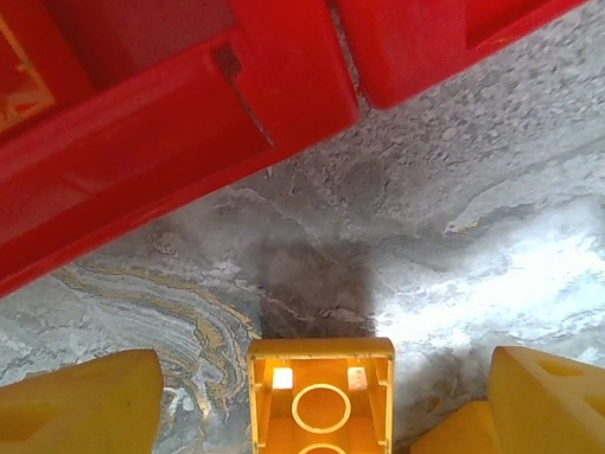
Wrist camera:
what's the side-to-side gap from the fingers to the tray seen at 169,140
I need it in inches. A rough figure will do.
Left by 1 in

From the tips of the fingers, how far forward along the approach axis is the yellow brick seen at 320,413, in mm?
~5 mm

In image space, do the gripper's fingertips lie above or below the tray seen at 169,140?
Below

